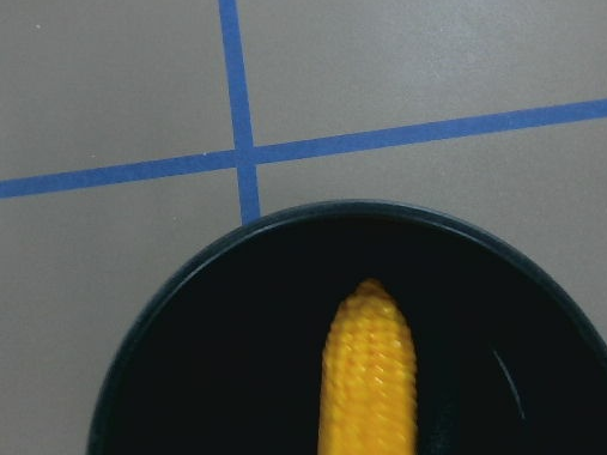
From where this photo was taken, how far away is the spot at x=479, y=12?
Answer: About 304 mm.
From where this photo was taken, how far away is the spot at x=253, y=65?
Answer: About 306 mm.
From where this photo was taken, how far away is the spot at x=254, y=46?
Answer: About 309 mm.
